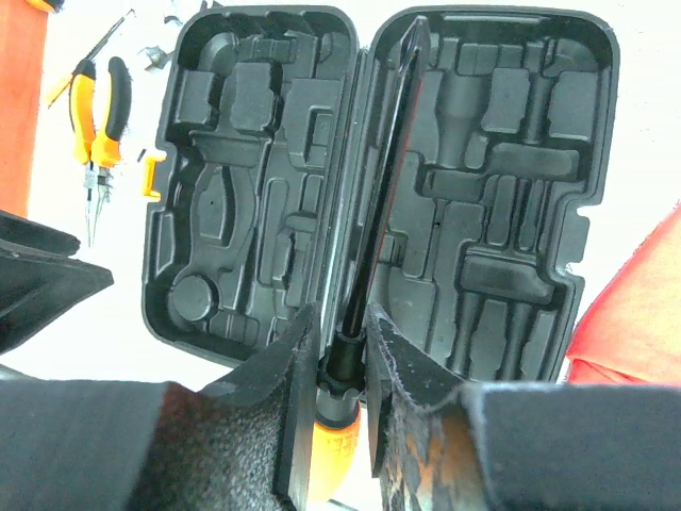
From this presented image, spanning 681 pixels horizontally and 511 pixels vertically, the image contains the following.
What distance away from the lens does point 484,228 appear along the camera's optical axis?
0.836ft

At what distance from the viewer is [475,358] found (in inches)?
10.05

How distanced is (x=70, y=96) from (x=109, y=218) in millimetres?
110

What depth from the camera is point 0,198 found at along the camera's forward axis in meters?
0.374

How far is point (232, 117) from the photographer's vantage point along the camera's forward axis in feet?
0.987

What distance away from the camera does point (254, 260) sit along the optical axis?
315mm

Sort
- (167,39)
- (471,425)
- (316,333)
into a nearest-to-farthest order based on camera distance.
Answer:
(471,425)
(316,333)
(167,39)

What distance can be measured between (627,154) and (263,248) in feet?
0.818

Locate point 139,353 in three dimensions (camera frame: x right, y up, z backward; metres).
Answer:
(-0.180, -0.082, -0.364)

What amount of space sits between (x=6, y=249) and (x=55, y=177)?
215 millimetres

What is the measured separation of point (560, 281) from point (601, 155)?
73 mm

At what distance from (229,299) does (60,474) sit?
0.951ft

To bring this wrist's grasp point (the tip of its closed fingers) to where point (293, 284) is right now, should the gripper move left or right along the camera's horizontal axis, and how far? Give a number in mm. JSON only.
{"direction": "left", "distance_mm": 36}

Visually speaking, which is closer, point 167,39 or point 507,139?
point 507,139

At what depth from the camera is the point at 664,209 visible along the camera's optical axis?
0.808 ft

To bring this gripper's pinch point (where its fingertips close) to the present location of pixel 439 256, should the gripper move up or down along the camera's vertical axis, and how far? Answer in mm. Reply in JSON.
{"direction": "up", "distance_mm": 21}

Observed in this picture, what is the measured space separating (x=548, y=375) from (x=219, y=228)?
0.242 m

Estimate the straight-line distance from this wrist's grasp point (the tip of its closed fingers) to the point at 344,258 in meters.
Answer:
0.127

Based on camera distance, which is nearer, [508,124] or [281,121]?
[508,124]

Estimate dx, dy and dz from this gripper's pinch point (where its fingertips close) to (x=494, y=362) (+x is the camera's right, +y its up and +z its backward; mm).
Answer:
(91, -43, -102)

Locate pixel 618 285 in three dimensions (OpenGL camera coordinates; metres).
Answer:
(0.165, -0.015, -0.248)

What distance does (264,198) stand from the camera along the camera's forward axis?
12.39 inches

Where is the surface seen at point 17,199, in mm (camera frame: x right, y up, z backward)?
(-308, 57, -387)

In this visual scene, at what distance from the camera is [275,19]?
293 millimetres

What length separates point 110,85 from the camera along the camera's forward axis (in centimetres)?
34.8

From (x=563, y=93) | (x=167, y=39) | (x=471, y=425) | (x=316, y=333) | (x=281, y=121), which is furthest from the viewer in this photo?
(x=167, y=39)
